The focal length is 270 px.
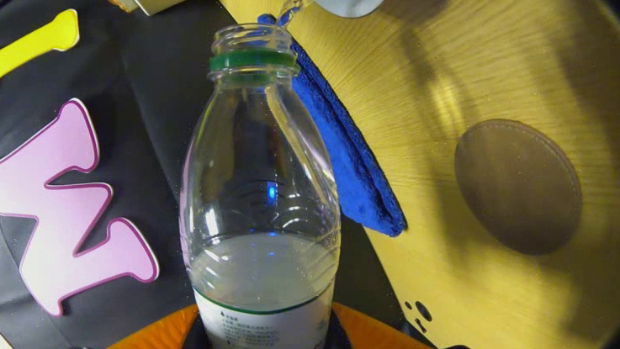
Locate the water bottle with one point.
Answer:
(261,227)

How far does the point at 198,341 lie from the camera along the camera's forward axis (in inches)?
3.64

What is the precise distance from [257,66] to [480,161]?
15.8 centimetres

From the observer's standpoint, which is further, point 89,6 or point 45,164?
point 89,6

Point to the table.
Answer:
(530, 24)

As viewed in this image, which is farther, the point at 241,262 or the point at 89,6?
the point at 89,6

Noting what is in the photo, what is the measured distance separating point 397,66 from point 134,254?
0.424m

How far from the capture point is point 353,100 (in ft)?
0.919

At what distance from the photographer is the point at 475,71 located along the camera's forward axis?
124 mm

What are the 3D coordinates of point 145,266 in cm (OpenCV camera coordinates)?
(-24.2, 15.8, 33.3)

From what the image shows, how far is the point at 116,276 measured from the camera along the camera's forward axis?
0.314m

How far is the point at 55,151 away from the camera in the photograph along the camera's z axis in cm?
30.3

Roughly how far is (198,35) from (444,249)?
0.565 metres

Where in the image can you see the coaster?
(517,186)

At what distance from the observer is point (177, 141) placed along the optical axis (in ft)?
1.276

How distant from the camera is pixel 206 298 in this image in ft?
0.286

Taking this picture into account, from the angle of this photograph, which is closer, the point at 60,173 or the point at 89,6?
the point at 60,173

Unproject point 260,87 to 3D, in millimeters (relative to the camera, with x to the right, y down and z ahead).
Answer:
(-16, -34, 89)

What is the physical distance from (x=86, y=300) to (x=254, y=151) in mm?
466

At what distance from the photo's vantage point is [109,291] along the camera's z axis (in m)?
0.305
